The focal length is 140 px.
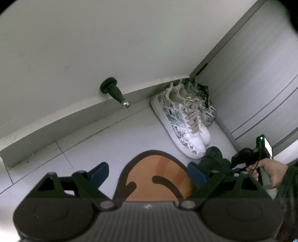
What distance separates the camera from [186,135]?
1.460ft

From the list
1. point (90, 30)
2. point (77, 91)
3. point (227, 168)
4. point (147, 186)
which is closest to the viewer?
point (90, 30)

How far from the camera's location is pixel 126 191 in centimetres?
29.2

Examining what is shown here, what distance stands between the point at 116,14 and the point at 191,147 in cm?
42.5

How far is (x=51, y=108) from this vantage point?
0.195 meters

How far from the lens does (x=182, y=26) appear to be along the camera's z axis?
265 mm

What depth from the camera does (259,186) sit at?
6.3cm

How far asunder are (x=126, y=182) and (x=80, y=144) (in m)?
0.141

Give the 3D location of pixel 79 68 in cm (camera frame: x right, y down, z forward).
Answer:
(-10.8, -9.9, 18.1)

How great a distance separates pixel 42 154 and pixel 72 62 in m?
0.202

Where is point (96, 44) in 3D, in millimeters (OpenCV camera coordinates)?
(-77, -130, 165)

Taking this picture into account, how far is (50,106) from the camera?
19.2cm

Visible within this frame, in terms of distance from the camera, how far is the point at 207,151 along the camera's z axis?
0.465 metres

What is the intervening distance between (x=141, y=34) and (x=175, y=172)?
37.2 cm

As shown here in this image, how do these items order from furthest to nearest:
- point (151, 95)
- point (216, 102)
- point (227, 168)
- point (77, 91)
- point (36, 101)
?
1. point (216, 102)
2. point (151, 95)
3. point (227, 168)
4. point (77, 91)
5. point (36, 101)

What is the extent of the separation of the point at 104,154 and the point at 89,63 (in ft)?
0.690

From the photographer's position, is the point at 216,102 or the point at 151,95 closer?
the point at 151,95

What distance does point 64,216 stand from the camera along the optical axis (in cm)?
4.4

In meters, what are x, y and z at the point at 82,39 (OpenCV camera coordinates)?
(-0.087, -0.123, 0.139)

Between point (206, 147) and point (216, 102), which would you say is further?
point (216, 102)

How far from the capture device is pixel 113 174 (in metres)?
0.300

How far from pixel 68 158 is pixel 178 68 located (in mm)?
520

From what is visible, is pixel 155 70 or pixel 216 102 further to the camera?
pixel 216 102
